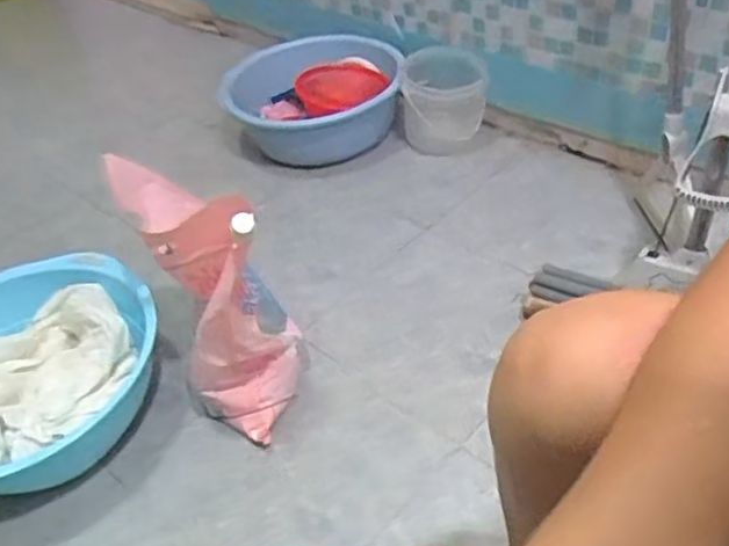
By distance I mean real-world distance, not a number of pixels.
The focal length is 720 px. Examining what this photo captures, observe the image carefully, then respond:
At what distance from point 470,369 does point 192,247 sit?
1.339 feet

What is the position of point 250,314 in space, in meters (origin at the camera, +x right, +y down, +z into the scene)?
(-0.151, 0.056, 0.969)

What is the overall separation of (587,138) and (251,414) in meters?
0.781

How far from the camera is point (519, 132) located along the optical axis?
1.344 m

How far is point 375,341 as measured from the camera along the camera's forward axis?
103.4 centimetres

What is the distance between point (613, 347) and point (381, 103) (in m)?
1.038

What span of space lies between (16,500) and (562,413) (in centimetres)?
79.5

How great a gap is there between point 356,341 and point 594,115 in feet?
1.970

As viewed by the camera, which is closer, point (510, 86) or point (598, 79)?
point (598, 79)

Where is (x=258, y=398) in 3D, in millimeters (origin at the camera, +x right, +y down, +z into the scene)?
(-134, 159, 920)

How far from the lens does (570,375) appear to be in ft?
1.186

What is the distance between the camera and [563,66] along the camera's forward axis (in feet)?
4.088

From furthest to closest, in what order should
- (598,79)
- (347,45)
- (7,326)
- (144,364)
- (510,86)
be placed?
(347,45)
(510,86)
(598,79)
(7,326)
(144,364)

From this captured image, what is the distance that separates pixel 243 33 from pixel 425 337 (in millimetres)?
1326

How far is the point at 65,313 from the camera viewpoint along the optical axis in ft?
3.354

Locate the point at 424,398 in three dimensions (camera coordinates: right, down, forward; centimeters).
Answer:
(8.0, 16.6, 95.2)

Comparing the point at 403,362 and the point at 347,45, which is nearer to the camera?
the point at 403,362

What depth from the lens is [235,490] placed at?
878mm

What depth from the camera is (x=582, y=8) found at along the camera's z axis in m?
1.144

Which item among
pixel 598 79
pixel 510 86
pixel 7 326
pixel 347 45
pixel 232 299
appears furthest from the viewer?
pixel 347 45

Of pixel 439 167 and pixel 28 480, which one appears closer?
pixel 28 480

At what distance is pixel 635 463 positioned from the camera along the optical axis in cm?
27.7

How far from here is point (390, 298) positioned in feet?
3.601
